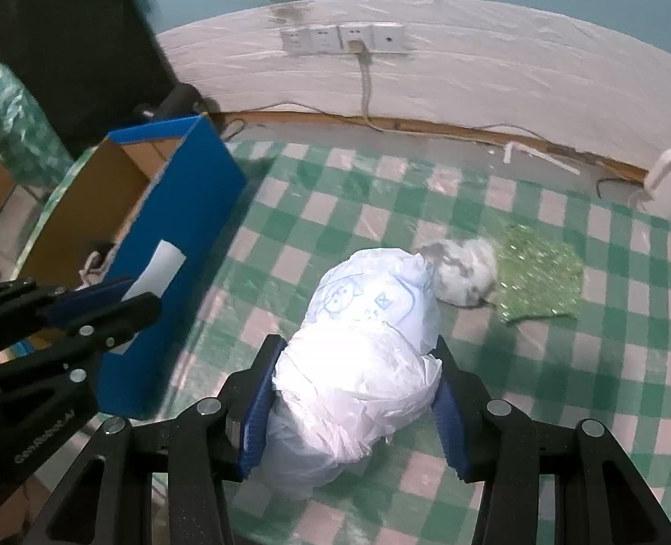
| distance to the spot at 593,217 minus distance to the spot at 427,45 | -36.4cm. |
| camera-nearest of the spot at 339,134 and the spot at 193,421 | The spot at 193,421. |
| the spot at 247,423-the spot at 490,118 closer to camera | The spot at 247,423. |
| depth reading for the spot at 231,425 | 7.4cm. |
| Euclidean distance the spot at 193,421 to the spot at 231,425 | 1.0cm. |
